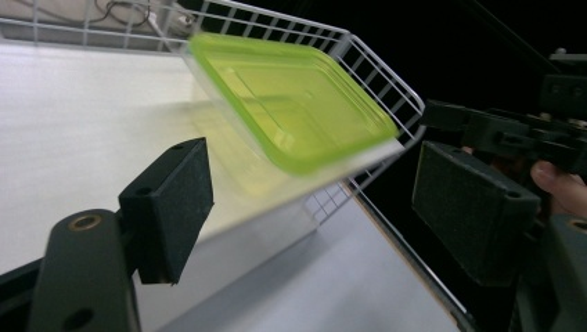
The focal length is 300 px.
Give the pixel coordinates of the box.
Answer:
(294, 104)

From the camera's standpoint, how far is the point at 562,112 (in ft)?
0.801

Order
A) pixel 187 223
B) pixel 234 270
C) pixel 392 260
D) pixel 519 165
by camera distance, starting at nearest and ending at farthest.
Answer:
pixel 187 223 < pixel 519 165 < pixel 234 270 < pixel 392 260

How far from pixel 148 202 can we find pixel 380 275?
0.495m

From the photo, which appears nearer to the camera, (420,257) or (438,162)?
(438,162)

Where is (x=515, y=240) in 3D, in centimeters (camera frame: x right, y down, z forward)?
(5.6, 1.9, 7.5)

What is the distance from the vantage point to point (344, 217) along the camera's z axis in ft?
1.797

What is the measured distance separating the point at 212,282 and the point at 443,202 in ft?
1.011

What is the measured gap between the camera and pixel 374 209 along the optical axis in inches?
23.69

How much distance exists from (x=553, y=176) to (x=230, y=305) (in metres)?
0.331

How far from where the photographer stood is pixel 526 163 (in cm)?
23.9

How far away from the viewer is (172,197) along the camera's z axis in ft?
0.261

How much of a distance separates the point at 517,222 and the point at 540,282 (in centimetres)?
1.4

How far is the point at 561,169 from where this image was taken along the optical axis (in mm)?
232

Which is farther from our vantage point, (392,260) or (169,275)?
(392,260)

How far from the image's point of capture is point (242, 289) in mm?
362

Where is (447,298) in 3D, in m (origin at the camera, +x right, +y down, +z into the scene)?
(0.271, 0.232, 0.524)

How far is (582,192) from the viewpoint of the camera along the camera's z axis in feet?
0.761
